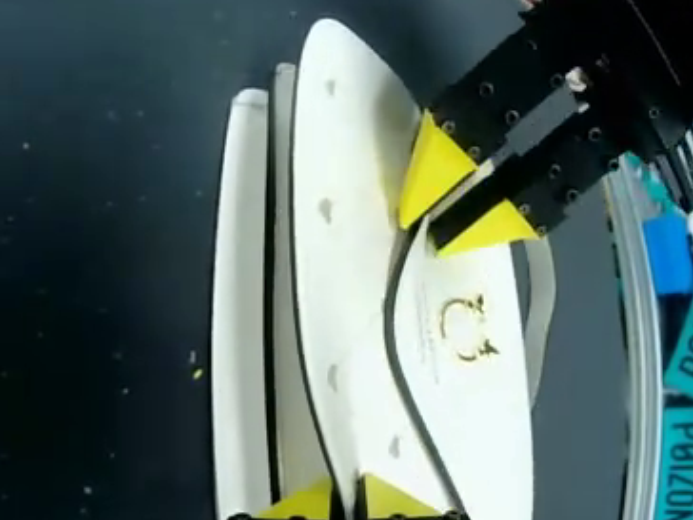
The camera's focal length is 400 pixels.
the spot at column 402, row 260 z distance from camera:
14.5 centimetres
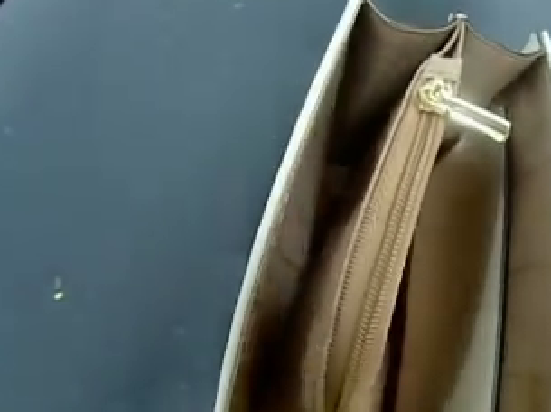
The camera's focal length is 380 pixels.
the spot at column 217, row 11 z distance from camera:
22.6 centimetres
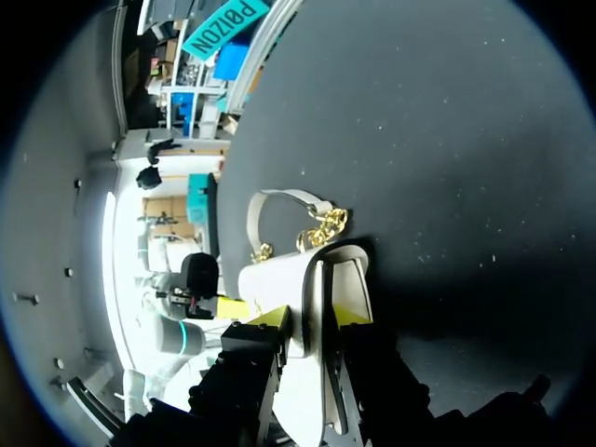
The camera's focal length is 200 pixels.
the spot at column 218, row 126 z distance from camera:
300.9 centimetres
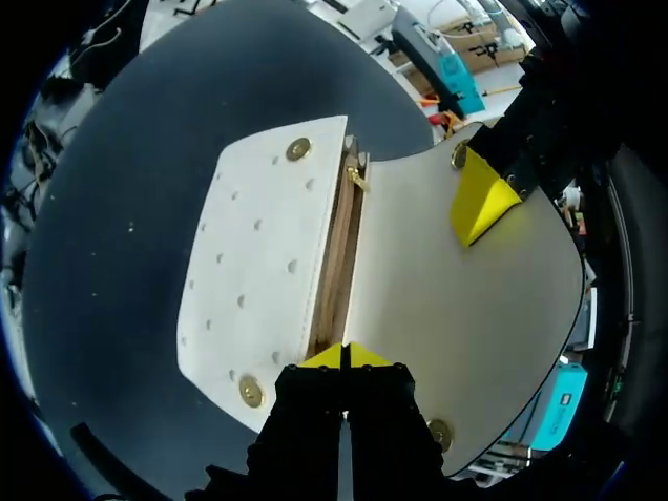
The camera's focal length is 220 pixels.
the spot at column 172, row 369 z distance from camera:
16.8 centimetres
